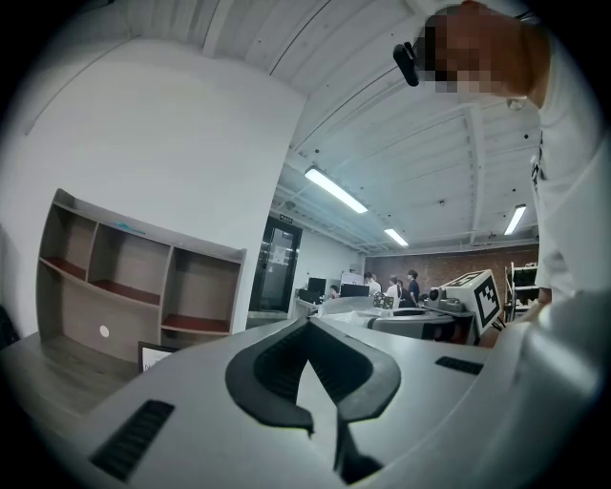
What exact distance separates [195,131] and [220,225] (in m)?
0.55

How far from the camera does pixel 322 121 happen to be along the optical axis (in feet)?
4.30

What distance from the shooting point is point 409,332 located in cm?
13.6

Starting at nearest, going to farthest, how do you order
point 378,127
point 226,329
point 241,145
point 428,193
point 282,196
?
point 226,329 → point 241,145 → point 378,127 → point 428,193 → point 282,196

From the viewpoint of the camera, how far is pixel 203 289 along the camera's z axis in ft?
1.74

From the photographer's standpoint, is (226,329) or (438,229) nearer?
(226,329)

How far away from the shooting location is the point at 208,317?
0.52 metres

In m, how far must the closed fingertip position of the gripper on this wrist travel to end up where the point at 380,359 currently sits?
0.07

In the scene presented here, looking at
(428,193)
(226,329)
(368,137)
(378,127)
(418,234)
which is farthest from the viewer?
(418,234)

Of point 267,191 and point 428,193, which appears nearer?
point 267,191

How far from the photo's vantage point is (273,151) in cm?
80.2

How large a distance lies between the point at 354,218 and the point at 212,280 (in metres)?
3.35

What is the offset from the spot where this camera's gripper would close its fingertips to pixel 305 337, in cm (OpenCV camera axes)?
(-0.8, 1.8, -1.0)

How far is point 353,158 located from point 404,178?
89.5 centimetres

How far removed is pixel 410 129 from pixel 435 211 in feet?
6.71

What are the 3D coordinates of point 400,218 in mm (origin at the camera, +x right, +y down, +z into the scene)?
(2194, -623, 2954)

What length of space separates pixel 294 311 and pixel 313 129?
152.20 inches

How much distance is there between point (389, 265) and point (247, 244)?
16.822ft

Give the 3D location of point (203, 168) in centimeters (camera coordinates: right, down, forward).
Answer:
(-48.9, -36.9, 56.2)

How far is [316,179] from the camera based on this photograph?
168.5cm

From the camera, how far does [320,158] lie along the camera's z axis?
1855 mm

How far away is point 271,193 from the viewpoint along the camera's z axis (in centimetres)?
77.1

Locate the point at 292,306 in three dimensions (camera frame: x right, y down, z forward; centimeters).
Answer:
(-34.0, 162.2, 365.3)

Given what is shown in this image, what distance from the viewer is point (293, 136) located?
5.119ft

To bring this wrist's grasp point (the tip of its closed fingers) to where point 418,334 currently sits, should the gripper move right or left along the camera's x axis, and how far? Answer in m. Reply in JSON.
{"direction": "right", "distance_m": 0.128}

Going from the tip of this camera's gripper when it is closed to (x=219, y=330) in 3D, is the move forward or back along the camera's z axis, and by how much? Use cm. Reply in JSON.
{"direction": "forward", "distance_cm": 33.5}

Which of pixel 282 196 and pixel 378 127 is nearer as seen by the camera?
pixel 378 127
